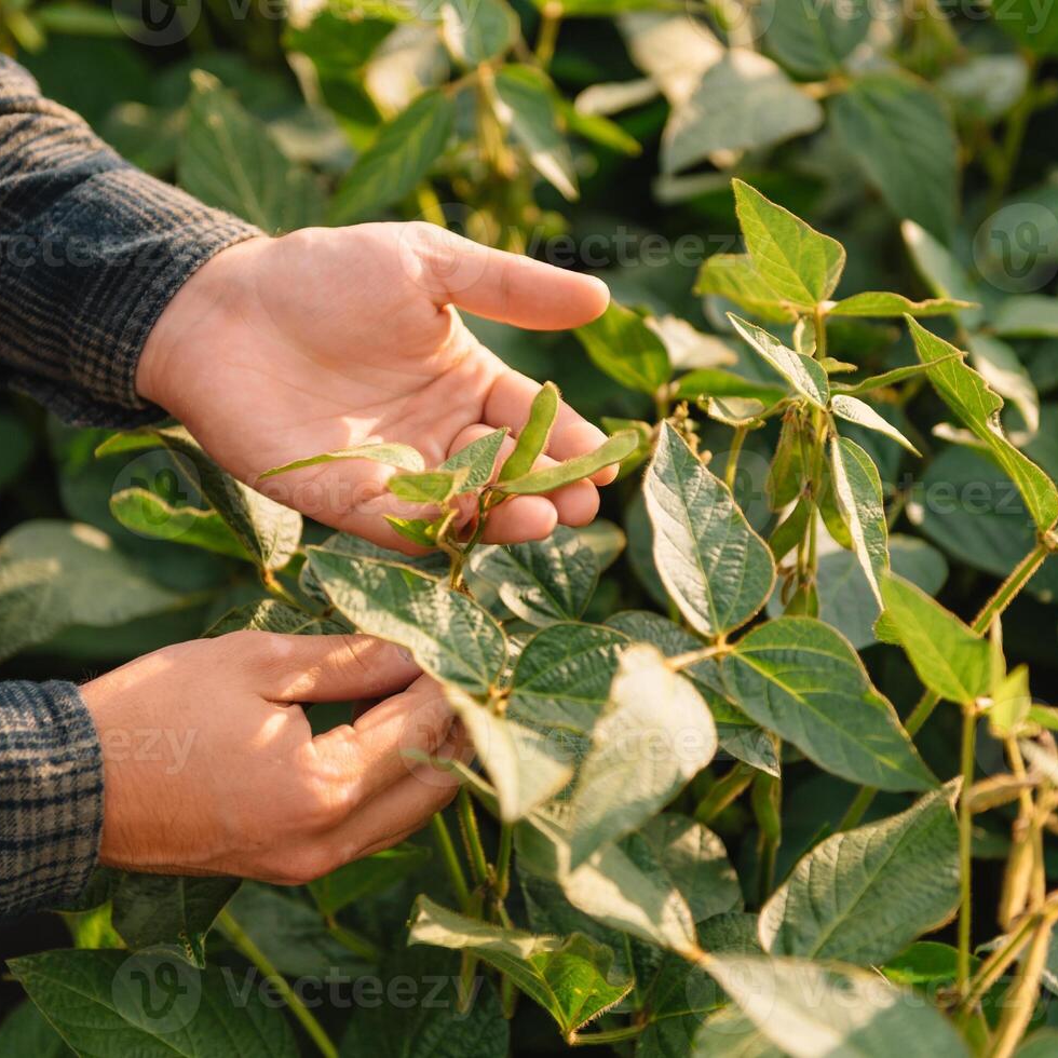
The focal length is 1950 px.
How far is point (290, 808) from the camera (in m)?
0.78
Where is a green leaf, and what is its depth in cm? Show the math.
Location: (530, 962)
Endpoints: (412, 912), (621, 1000)
Span in pixels = √((621 - 412)² + (1000 - 912)²) = 227 px
Physical span ≈ 8.5 cm
Depth = focal length × physical span / span in pixels = 1950 × 8.5 / 227 = 73.0 cm
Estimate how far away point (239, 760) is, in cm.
78.3
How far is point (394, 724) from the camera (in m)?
0.79
